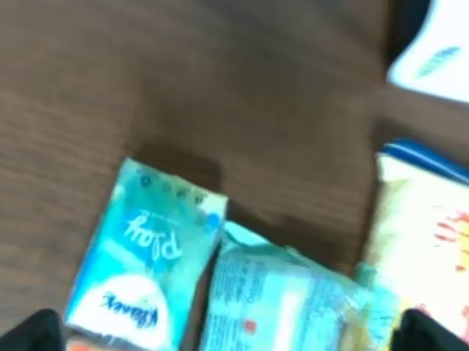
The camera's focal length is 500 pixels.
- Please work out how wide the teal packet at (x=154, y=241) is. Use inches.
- 2 in
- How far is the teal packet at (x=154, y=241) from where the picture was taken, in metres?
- 0.22 m
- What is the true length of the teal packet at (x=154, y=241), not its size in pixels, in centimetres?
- 7 cm
